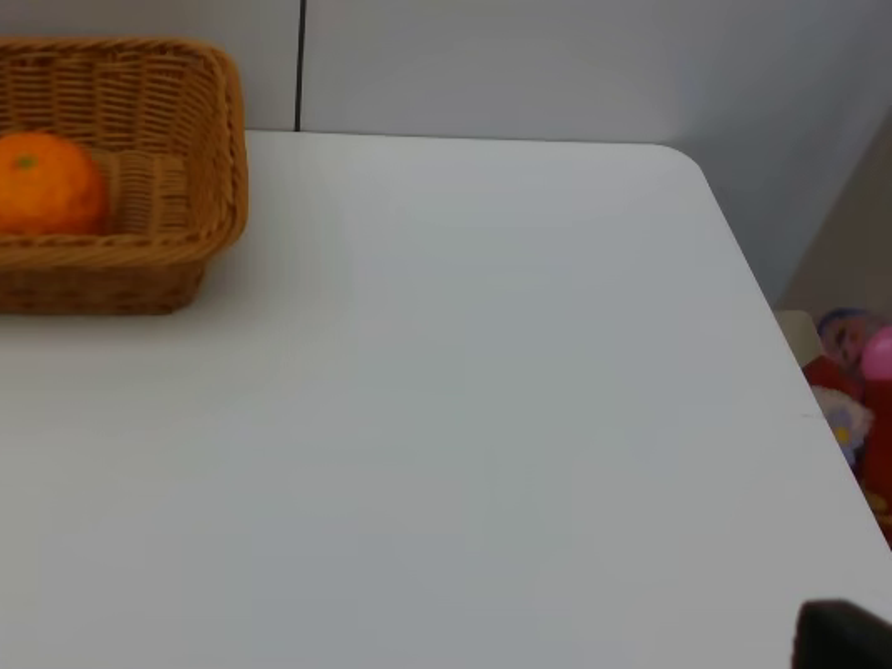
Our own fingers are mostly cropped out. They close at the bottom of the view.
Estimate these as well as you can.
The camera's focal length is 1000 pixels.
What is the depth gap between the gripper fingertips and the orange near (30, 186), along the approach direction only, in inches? Roughly 16.0 inches.
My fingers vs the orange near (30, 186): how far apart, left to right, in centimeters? 16.4 centimeters to the left, approximately.
